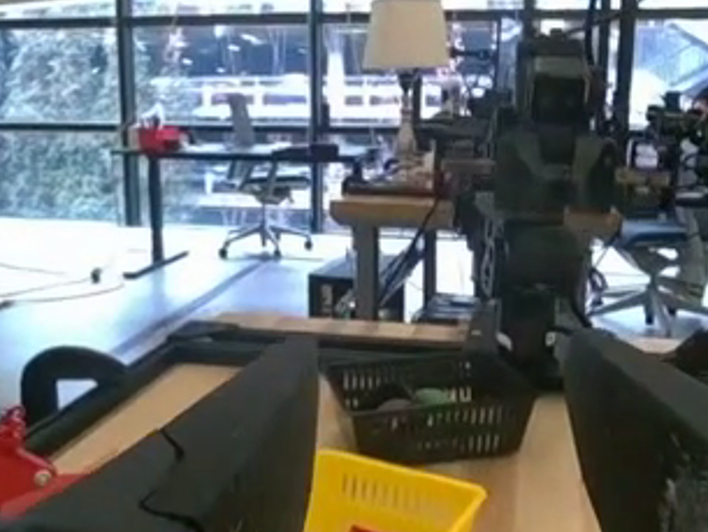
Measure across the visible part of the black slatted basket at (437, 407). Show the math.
Physical span ≈ 14.6 cm
Opposite edges: (349, 415), (532, 401)
Span in pixels = √((532 − 349)² + (415 − 401)²) = 184 px
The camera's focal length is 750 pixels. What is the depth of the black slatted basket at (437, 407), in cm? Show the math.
Depth = focal length × physical span / span in pixels = 750 × 14.6 / 184 = 59.5 cm
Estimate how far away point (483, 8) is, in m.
4.179
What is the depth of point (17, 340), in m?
3.348
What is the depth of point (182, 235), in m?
4.844
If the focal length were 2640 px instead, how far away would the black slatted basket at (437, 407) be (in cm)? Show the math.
Depth = focal length × physical span / span in pixels = 2640 × 14.6 / 184 = 209.5 cm
